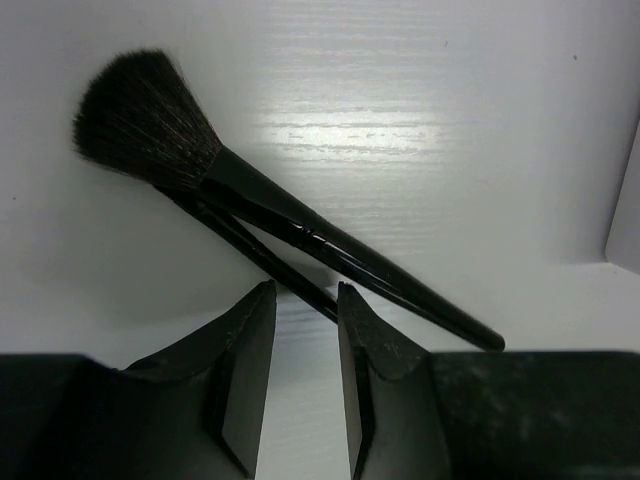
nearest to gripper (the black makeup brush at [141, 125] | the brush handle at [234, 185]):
the brush handle
